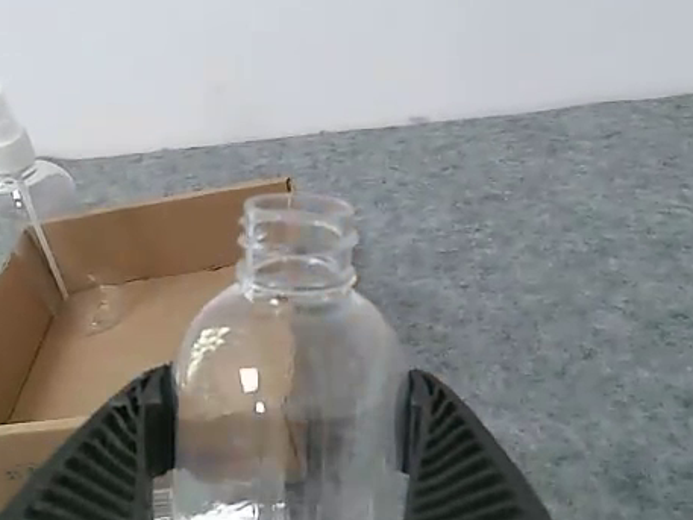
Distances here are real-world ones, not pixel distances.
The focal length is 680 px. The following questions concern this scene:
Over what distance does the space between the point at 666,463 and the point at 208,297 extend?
0.777 feet

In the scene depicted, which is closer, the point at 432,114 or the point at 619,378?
the point at 619,378

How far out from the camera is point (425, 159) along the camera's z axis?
1.519ft

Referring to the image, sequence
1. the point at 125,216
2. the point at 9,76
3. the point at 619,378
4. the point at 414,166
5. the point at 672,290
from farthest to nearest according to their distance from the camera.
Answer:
1. the point at 9,76
2. the point at 414,166
3. the point at 125,216
4. the point at 672,290
5. the point at 619,378

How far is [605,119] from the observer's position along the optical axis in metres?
0.462

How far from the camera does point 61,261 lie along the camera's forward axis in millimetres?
390

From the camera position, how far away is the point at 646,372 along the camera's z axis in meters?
0.301

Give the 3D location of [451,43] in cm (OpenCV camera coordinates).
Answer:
(7.0, -14.6, 46.4)

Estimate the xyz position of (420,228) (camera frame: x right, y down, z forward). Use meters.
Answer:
(0.044, -0.019, 0.405)

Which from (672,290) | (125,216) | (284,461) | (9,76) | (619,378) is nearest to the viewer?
(284,461)

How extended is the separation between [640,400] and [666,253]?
9.8 cm

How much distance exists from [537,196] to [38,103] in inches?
15.00

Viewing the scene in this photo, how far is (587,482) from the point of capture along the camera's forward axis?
0.266m

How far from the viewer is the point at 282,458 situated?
12.1cm

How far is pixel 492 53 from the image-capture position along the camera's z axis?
18.37 inches

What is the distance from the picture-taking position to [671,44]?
0.453 m

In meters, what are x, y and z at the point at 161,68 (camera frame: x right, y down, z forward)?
(-0.136, -0.141, 0.496)

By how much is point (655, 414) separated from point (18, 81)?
0.484 m

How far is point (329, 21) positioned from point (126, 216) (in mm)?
196

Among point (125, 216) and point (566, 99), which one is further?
point (566, 99)

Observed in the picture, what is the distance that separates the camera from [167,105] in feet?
1.689

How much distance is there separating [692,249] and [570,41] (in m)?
0.174

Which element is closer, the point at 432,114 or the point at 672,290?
the point at 672,290
